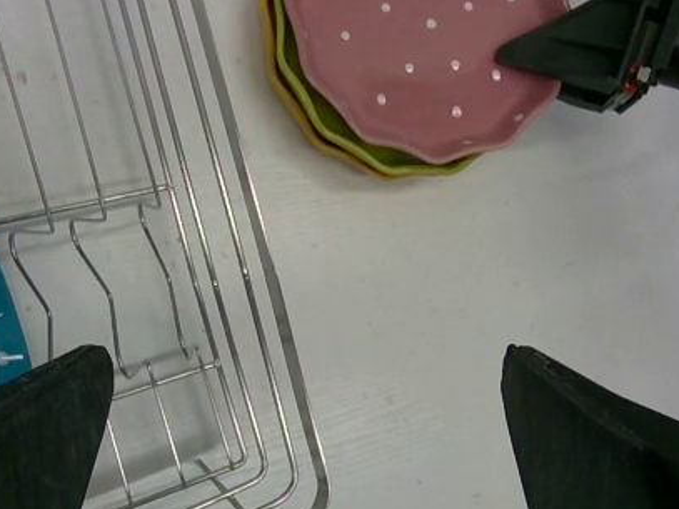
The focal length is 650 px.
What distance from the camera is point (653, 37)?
41.5 centimetres

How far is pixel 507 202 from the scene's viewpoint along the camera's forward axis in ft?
1.700

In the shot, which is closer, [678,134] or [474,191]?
[474,191]

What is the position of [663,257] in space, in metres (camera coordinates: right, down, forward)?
(0.295, 0.003, 0.595)

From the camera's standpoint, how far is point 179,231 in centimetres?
40.1

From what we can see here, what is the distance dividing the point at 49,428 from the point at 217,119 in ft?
1.064

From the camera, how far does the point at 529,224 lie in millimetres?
527

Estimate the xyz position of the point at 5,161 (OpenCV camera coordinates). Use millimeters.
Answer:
(-185, -52, 359)

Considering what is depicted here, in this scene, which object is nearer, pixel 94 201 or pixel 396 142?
pixel 94 201

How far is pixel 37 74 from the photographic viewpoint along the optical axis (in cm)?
37.0

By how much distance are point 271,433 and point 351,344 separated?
0.266ft

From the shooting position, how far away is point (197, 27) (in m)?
0.416

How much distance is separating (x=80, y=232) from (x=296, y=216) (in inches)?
5.36

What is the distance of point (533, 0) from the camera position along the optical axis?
17.90 inches

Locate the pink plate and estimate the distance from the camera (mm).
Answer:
(426, 12), 437 mm

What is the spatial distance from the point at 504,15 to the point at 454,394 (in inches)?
10.61

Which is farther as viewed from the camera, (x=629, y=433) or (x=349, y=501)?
(x=349, y=501)

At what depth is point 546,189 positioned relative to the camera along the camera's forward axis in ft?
1.762
